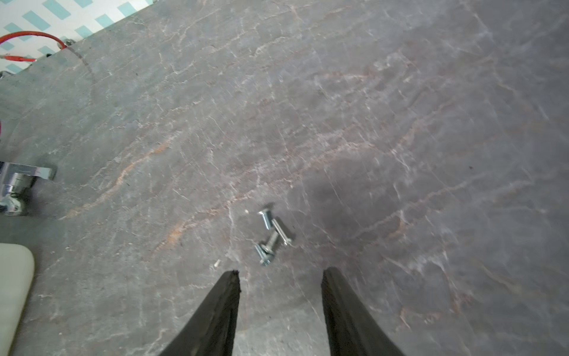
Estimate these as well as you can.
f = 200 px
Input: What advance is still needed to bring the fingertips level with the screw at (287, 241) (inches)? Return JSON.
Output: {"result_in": 2.1}
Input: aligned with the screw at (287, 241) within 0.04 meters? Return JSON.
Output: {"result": true}
